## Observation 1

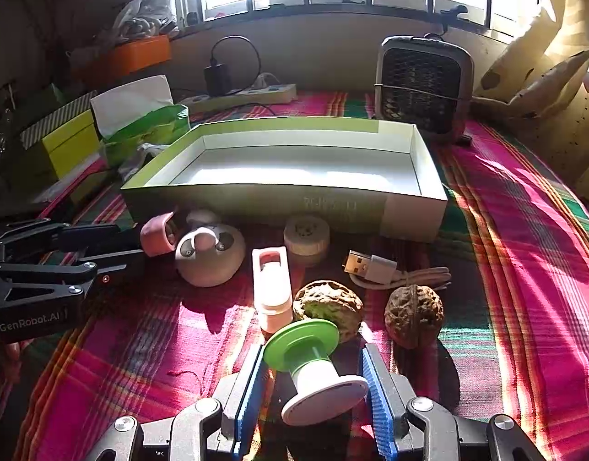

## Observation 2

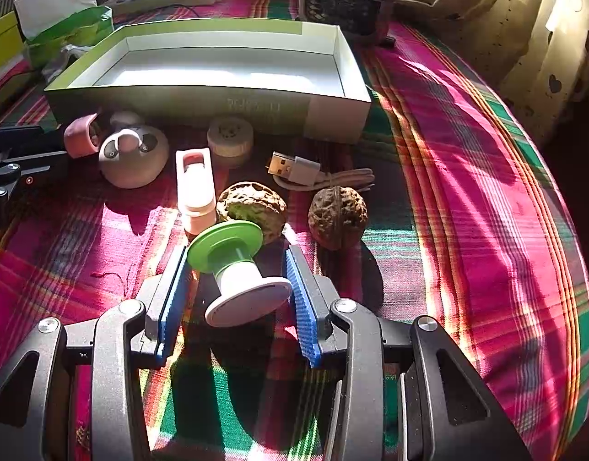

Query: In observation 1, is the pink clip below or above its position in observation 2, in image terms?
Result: below
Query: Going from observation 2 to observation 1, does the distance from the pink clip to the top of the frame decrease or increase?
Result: increase
